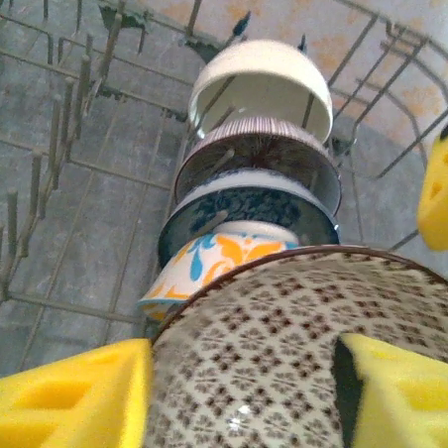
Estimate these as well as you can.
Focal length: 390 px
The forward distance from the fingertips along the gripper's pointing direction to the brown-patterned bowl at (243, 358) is 4 cm.
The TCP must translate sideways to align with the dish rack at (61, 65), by 18 cm left.
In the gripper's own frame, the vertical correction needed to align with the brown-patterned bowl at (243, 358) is 4 cm down.
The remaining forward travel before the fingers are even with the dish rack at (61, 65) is 34 cm.
